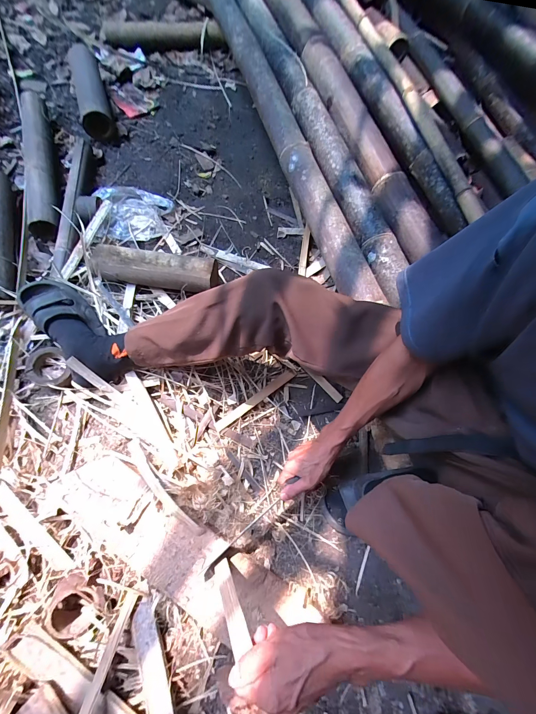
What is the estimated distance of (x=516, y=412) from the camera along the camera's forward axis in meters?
0.284

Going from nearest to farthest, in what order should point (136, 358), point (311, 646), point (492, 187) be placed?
point (311, 646) < point (136, 358) < point (492, 187)

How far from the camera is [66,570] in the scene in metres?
0.521

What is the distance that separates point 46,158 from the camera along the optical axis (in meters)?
0.761

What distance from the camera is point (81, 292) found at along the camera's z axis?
0.667 m

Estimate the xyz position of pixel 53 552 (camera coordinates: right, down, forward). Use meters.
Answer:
(-0.397, 0.362, 0.526)

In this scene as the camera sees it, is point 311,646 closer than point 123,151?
Yes

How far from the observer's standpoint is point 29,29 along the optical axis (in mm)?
1019

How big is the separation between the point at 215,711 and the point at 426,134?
4.335ft

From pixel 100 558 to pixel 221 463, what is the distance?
0.841ft

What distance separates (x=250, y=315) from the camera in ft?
1.519

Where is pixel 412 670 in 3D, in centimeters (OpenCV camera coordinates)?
(14.2, 30.6, 27.8)

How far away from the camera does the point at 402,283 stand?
376 millimetres

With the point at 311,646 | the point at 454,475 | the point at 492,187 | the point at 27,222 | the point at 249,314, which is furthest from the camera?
the point at 492,187

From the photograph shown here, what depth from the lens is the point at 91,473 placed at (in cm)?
53.4

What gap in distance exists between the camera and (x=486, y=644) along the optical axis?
0.172 meters

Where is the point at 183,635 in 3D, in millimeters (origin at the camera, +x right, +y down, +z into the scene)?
(-150, 496, 506)

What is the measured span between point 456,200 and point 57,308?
3.122ft

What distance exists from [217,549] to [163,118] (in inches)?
48.74

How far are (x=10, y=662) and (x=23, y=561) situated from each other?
0.139 meters

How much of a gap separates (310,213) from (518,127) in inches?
28.70

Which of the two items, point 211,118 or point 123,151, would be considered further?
point 211,118

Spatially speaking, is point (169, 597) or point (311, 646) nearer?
point (311, 646)
